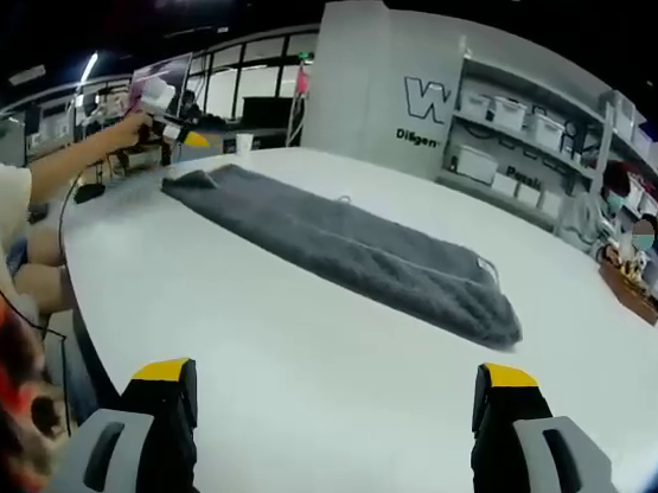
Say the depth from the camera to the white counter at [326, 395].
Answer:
0.171m
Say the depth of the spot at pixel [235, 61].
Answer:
3.549m
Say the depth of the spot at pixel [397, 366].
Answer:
0.203m
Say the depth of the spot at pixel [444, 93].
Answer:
2.099m
